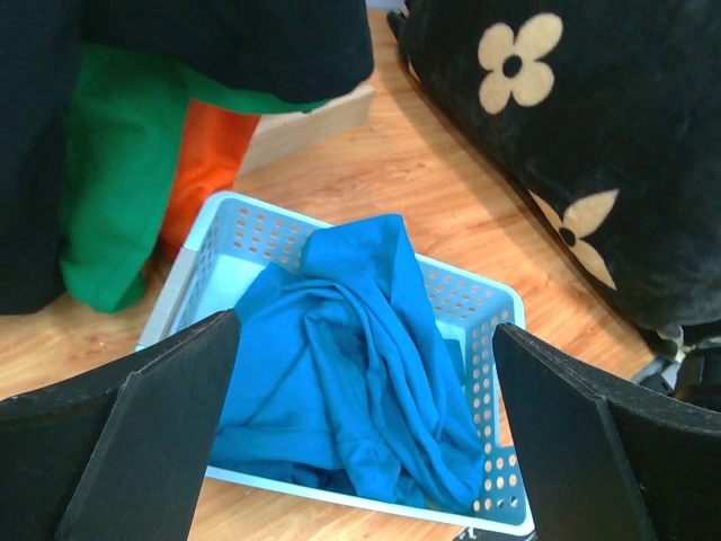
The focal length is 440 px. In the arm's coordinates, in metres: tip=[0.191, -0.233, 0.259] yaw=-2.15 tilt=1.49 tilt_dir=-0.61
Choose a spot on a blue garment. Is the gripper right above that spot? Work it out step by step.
Blue garment: at (344, 391)
Spot straight below the gripper: (273, 446)
Gap right in the image ≈ 0.042 m
Gap up in the image ≈ 0.040 m
Image right, in the arm's axes = (cos(yaw), sin(yaw)) = (cos(-2.15), sin(-2.15)) = (-0.547, -0.837)
Image up, in the arm's axes = (-sin(yaw), cos(yaw)) = (0.837, -0.547)
Move = gap right × image right + gap up × image up = 0.042 × (-0.547, -0.837) + 0.040 × (0.837, -0.547) = (0.011, -0.057) m
Goal = tip + move = (0.191, -0.233) + (0.011, -0.057) = (0.202, -0.290) m
Distance to move = √(0.011² + (-0.057)²) = 0.058 m
Lined up (within 0.02 m)? 0.058 ≥ 0.02, so no
